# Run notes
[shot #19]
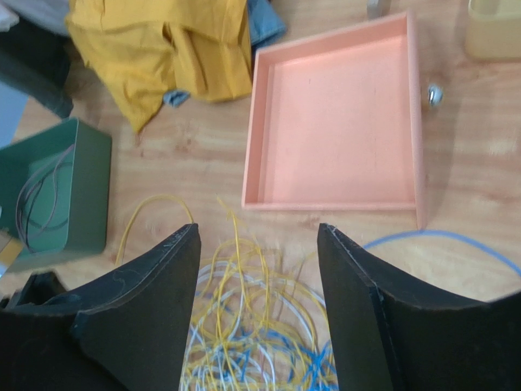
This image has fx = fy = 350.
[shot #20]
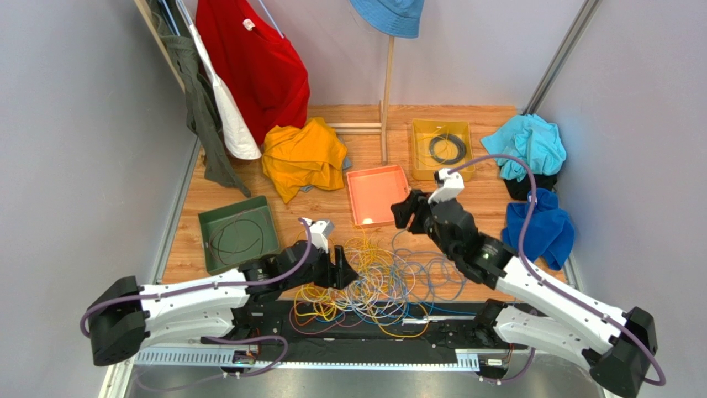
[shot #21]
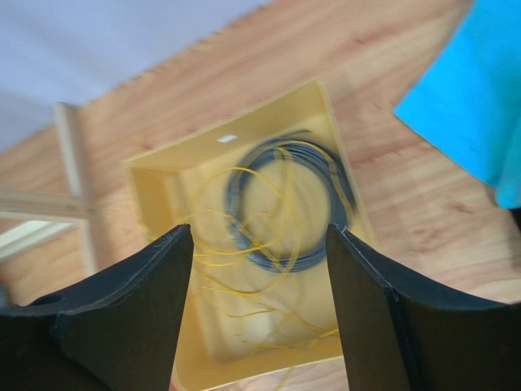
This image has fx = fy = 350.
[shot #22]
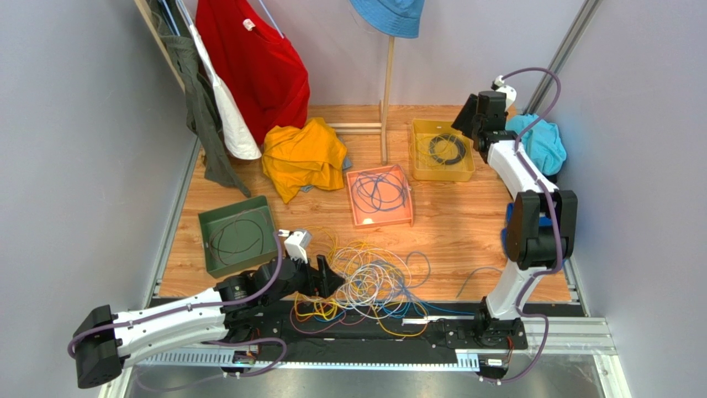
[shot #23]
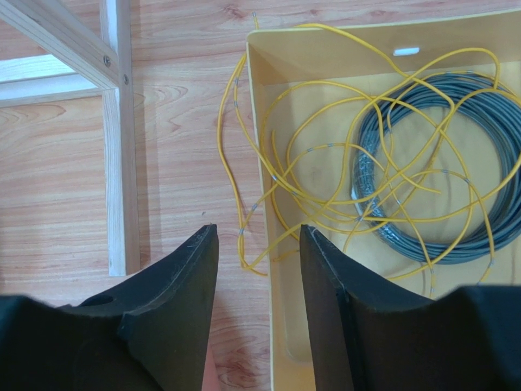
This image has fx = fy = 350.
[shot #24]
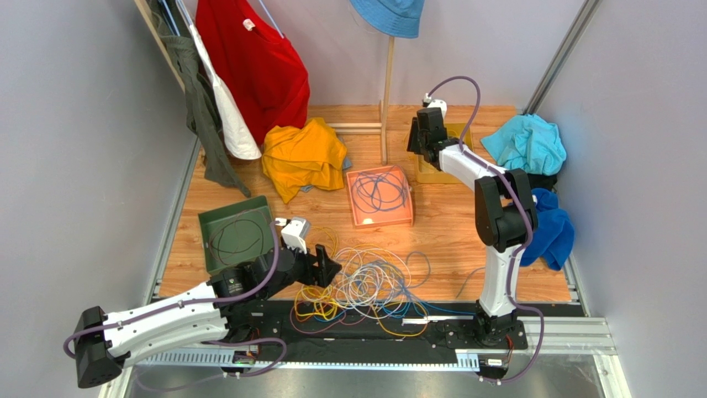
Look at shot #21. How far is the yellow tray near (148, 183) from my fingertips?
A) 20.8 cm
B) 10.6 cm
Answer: A
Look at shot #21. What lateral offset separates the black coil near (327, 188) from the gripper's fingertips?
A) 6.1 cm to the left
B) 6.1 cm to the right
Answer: B
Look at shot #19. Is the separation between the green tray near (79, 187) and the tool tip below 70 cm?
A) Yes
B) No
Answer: A
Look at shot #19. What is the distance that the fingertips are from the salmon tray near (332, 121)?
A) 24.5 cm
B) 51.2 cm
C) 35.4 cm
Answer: A
